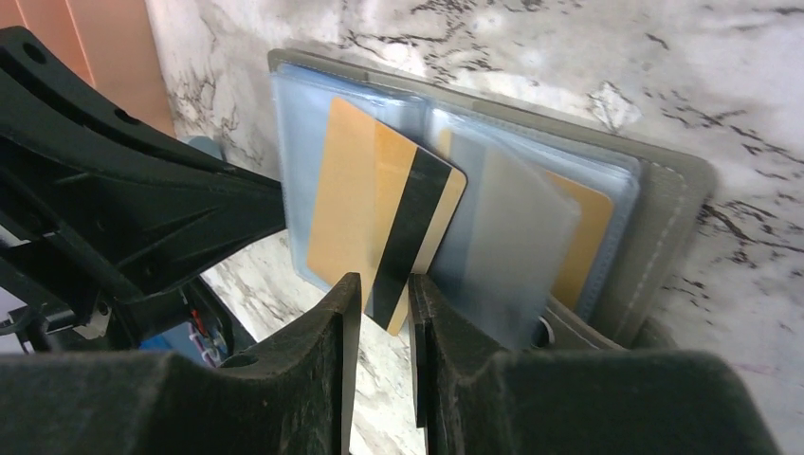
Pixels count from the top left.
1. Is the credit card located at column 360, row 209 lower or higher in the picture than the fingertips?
Higher
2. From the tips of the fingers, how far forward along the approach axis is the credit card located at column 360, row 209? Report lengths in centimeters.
2.4 cm
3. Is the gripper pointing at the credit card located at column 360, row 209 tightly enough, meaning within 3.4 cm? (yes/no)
Yes
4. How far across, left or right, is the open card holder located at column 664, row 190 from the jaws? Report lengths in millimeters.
64 mm to the right
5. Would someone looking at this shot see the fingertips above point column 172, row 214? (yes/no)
No
